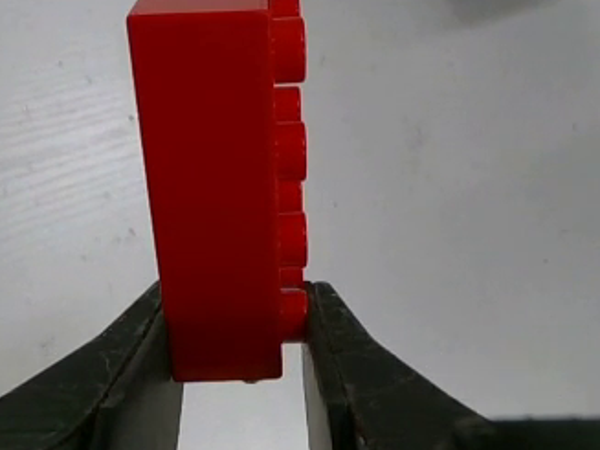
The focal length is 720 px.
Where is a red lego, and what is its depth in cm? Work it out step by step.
Position in the image: (208, 171)
Edges: (146, 175), (305, 172)
Size in the image = √((305 − 146)² + (175 − 172)²) = 159 px
Real size ≈ 2.5 cm
Distance = focal length × real size / size in the image = 720 × 2.5 / 159 = 11.3 cm
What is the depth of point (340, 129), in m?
0.359
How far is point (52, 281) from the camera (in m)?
0.297
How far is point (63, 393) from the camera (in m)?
0.087
